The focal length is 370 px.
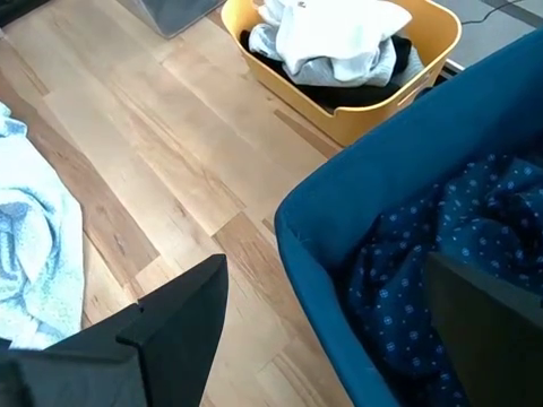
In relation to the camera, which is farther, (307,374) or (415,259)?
(307,374)

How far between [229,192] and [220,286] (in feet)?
0.905

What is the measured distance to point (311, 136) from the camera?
1.258 feet

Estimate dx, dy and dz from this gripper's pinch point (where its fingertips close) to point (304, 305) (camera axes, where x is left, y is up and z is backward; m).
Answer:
(0.003, -0.030, -0.068)

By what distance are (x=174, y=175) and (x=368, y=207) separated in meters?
0.219

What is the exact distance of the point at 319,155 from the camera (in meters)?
0.371

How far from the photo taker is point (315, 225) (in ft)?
0.732

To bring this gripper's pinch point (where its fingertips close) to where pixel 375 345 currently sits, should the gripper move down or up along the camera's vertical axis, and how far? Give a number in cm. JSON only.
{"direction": "down", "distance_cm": 6.5}

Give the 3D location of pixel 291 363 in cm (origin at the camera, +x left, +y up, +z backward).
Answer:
(-1.6, -12.8, -29.1)

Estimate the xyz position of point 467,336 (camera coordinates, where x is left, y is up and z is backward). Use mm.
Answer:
(-45, -30, -80)

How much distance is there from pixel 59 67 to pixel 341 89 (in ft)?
1.269

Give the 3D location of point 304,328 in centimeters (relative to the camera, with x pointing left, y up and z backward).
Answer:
(-2.8, -10.3, -30.1)

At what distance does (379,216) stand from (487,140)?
0.106 metres

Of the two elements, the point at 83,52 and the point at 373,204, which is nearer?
the point at 373,204

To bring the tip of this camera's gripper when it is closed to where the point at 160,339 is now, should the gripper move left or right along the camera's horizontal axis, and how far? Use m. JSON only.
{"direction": "left", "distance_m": 0.038}

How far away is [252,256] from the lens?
336 mm

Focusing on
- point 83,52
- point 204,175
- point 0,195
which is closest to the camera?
point 0,195

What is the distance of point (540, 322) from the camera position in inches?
2.38

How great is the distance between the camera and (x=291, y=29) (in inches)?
13.61

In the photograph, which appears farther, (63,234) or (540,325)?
(63,234)

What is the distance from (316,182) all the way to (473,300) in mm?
134

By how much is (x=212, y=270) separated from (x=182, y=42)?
18.03 inches

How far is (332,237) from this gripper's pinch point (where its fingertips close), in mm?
138

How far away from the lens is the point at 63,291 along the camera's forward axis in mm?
305

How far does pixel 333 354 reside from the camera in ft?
0.534

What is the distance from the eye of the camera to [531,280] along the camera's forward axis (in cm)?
19.5

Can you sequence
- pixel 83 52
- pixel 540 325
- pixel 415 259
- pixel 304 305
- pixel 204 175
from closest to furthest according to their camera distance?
1. pixel 540 325
2. pixel 304 305
3. pixel 415 259
4. pixel 204 175
5. pixel 83 52
